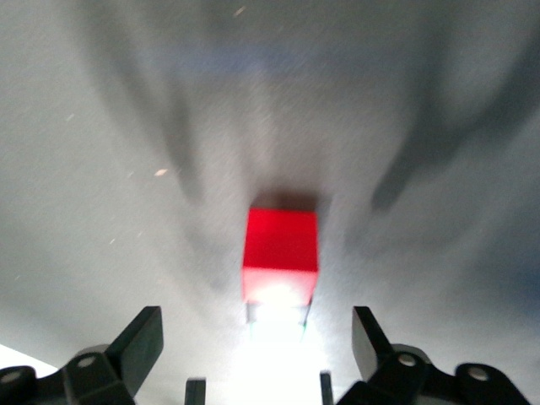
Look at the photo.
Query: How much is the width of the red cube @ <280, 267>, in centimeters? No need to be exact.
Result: 3 centimeters
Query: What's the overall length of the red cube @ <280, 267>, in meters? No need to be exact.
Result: 0.05 meters
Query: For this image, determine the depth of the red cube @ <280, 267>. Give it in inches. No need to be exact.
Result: 6 inches
